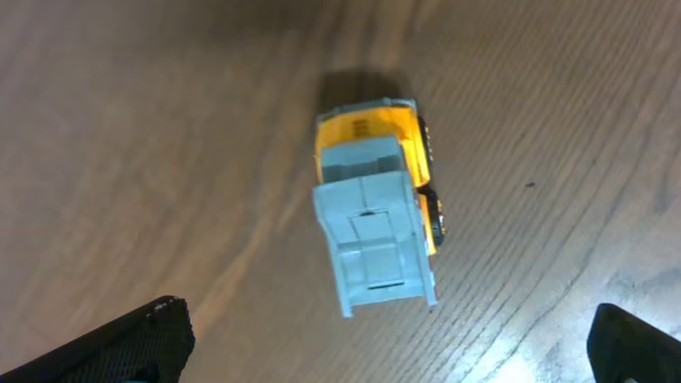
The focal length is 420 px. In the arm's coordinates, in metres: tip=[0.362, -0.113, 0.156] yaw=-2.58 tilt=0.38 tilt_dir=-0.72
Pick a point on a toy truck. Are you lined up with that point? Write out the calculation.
Toy truck: pixel (376, 222)
Going straight down, the gripper lands at: (409, 241)
Offset right in the image ≈ -0.014 m
Offset up in the image ≈ 0.009 m
Image right, in the arm's axes = (cos(yaw), sin(yaw)) = (cos(-2.58), sin(-2.58)) = (-0.846, -0.533)
Image up, in the arm's axes = (-sin(yaw), cos(yaw)) = (0.533, -0.846)
Move = offset right × image right + offset up × image up = -0.014 × (-0.846, -0.533) + 0.009 × (0.533, -0.846) = (0.017, 0.000) m
Goal = tip + move = (0.362, -0.113) + (0.017, 0.000) = (0.379, -0.113) m
Length of the move = √(0.017² + 0.000²) = 0.017 m
Lined up (within 0.02 m)? 0.017 < 0.02, so yes
